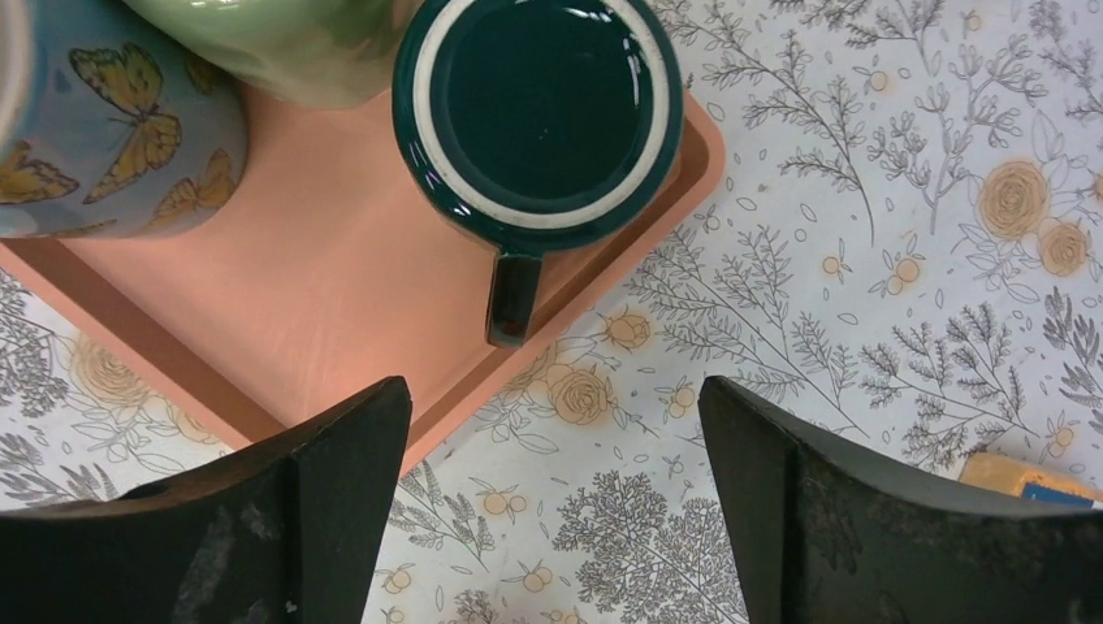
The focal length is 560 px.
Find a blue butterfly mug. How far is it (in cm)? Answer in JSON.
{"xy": [124, 142], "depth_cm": 15.1}
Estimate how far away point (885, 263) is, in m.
0.280
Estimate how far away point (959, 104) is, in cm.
27.3
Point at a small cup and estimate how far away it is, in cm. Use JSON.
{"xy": [537, 96], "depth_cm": 15.2}
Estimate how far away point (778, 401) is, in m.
0.284
